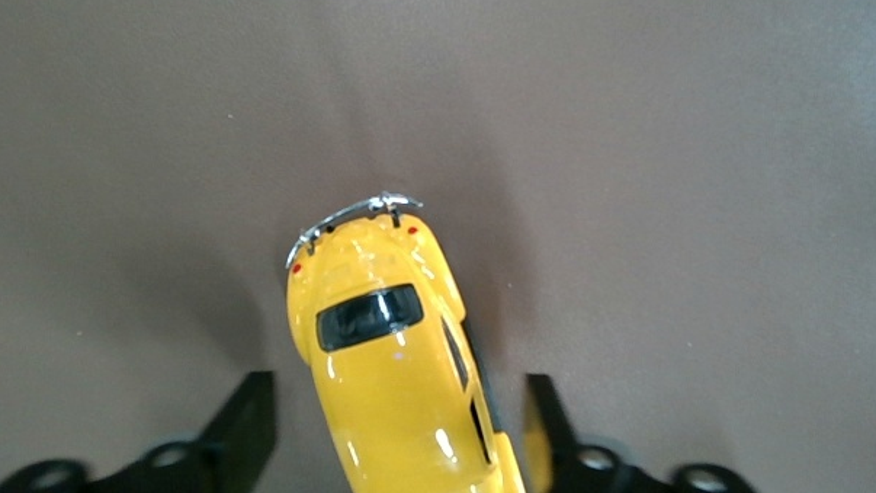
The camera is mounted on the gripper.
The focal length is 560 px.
Query: please estimate depth for the yellow beetle car at column 376, row 313
Report lengths in centimetres. Format: JSON
Result: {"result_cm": 13.8}
Query: Move the end effector until it points at the yellow beetle car at column 376, row 313 — how far in each direction, sideways and vertical? Report lengths in centimetres. Format: JSON Positive means right and down.
Result: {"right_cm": -0.5, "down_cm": -3.3}
